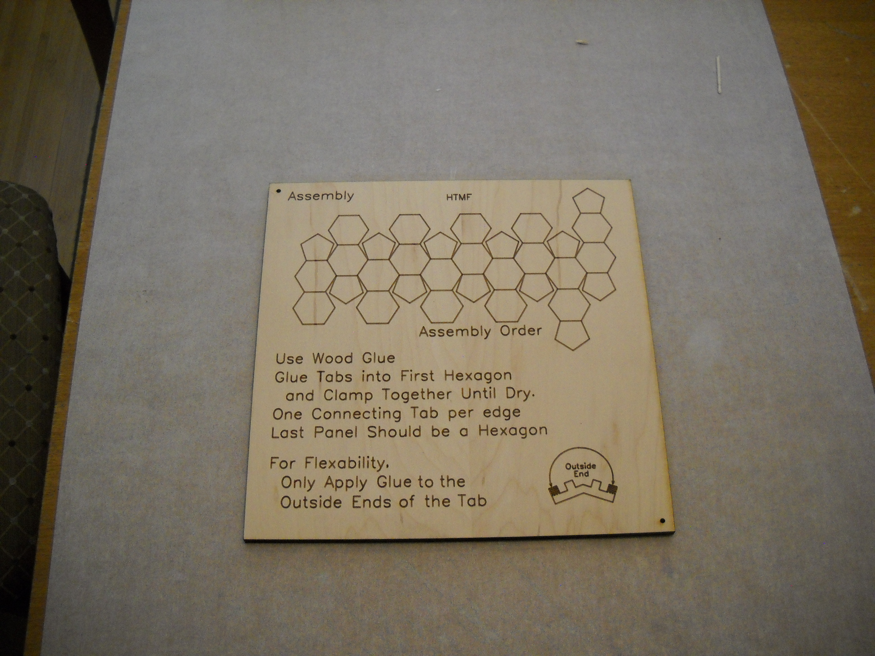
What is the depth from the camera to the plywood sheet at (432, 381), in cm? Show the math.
Edges: (254, 365), (656, 365)
Actual size across the view ≈ 22.7 cm
Size in the image = 656 − 254 = 402 px
Focal length ≈ 960 px
Distance from the camera = focal length × actual size / size in the image = 960 × 22.7 / 402 = 54.2 cm
